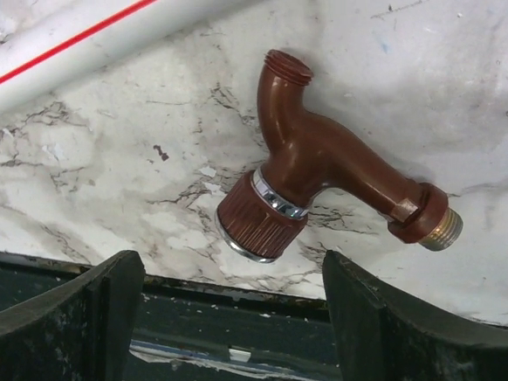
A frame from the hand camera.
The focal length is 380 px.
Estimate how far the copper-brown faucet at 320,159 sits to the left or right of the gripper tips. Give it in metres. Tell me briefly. Estimate: 0.036 metres to the right.
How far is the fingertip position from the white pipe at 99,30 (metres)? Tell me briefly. roughly 0.100 metres
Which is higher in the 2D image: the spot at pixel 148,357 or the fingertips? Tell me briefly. The fingertips are higher in the 2D image.
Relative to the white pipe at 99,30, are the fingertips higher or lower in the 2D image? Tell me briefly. In the 2D image, the fingertips appear lower than the white pipe at 99,30.
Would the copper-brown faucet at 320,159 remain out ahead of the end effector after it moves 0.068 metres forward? no
